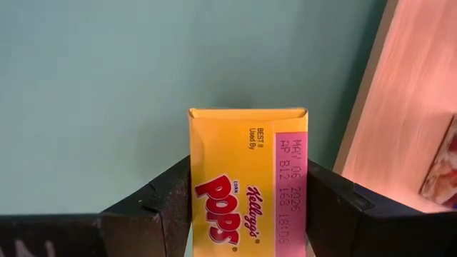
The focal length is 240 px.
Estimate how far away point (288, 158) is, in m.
0.086
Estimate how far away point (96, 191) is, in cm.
20.0
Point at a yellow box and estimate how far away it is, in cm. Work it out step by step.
Position in the image: (250, 142)
Opposite edges: (191, 183), (305, 182)
Size in pixels = √((305 - 191)² + (183 - 182)²) = 114 px
True size ≈ 4.2 cm
Distance = focal length × true size / size in pixels = 240 × 4.2 / 114 = 8.8 cm
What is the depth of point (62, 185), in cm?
19.5
